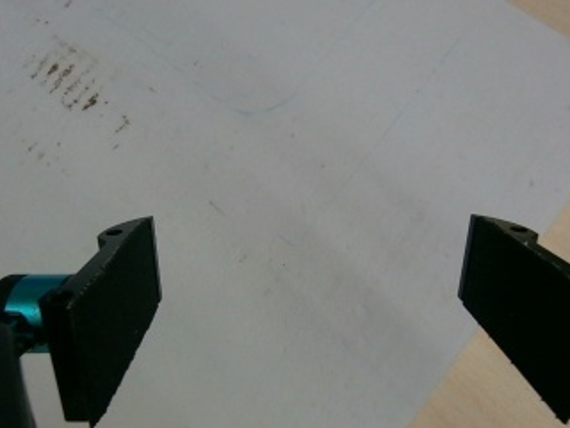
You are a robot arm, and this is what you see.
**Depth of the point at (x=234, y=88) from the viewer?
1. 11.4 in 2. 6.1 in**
1. 11.4 in

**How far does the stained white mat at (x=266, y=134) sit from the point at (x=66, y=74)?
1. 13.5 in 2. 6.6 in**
2. 6.6 in

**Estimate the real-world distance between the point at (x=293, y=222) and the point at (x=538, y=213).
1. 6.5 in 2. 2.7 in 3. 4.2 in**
1. 6.5 in

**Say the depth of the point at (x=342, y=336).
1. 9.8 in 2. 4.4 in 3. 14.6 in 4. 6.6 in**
1. 9.8 in

